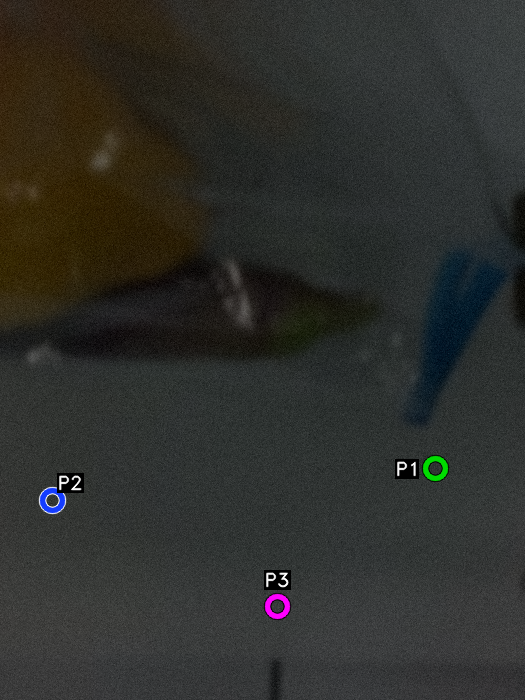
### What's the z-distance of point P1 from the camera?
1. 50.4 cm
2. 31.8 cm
1.

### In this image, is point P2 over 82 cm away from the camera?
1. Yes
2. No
2.

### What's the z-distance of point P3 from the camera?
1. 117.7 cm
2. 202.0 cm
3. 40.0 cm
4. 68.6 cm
4.

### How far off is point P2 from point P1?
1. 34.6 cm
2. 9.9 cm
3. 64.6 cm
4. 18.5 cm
4.

